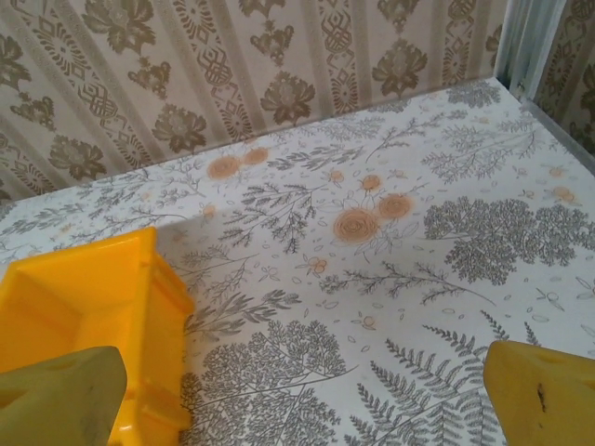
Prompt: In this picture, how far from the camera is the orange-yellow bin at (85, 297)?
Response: Maybe 30.7 cm.

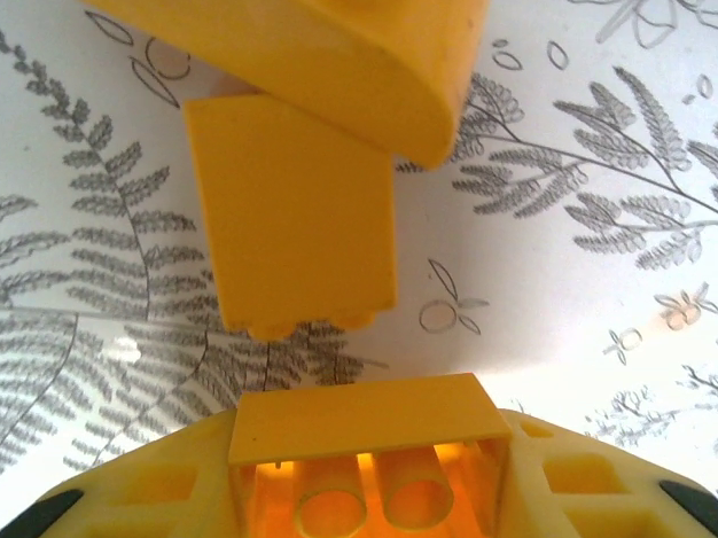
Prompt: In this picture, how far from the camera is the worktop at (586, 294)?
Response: Maybe 10.5 cm.

